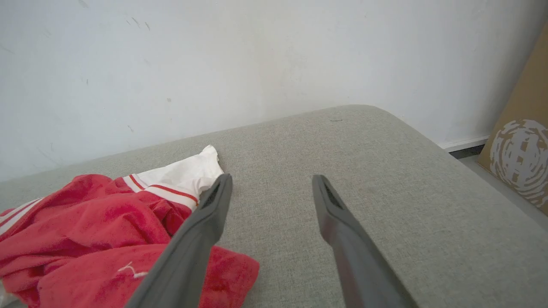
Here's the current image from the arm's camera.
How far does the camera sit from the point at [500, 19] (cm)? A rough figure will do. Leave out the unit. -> 47
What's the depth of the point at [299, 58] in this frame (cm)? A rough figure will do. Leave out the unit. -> 48
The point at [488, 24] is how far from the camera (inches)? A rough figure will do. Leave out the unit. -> 19
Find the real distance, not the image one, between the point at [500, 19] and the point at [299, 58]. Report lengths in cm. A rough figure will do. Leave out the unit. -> 50
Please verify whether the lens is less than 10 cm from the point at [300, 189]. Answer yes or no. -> No.
